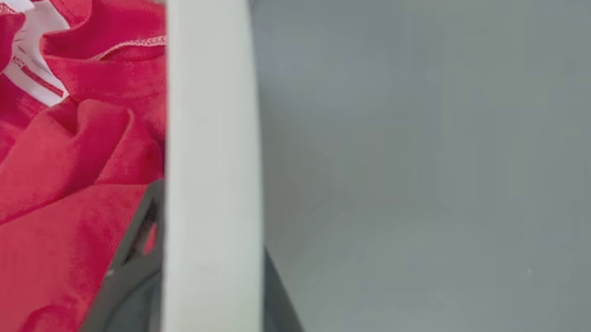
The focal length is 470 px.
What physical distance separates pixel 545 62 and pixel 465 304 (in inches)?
3.76

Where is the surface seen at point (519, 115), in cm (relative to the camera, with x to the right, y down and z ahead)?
(8.2, -1.9, 19.7)

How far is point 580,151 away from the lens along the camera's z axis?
7.61 inches

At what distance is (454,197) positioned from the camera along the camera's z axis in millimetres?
198

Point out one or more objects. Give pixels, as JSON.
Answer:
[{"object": "white bar", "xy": [207, 103]}]

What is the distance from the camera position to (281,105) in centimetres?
21.1

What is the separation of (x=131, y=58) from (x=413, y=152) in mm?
121

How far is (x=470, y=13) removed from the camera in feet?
0.658

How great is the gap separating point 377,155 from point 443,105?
32mm

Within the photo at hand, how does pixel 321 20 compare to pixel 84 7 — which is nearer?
pixel 84 7

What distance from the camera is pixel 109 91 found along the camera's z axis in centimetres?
18.0

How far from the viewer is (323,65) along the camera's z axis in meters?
0.208

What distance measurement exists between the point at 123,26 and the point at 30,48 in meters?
0.046

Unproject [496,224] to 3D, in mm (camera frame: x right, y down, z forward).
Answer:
(73, 21, 196)

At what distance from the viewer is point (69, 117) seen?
17.0 cm

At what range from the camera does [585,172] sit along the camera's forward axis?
0.193 m
